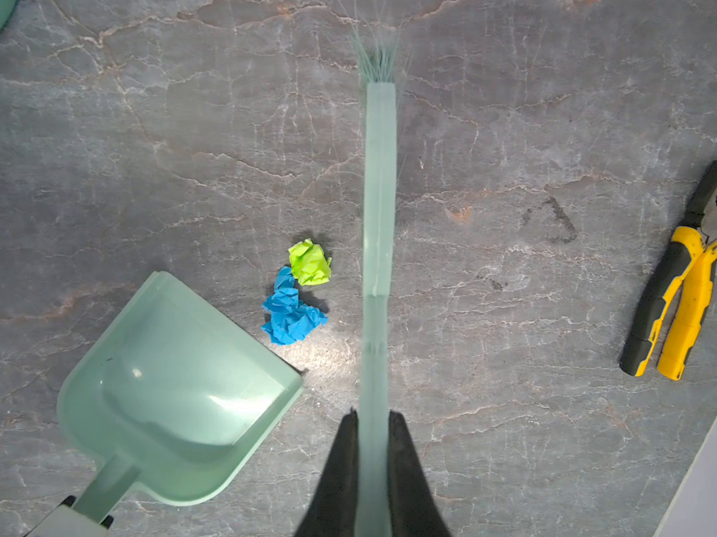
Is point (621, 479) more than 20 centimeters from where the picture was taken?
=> yes
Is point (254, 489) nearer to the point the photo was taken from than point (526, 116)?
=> no
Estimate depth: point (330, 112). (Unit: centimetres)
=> 22
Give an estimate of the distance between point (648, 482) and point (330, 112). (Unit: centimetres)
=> 46
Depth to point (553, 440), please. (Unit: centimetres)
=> 30
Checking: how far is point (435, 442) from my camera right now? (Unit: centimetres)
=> 29
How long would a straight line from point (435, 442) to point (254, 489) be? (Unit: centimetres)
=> 18
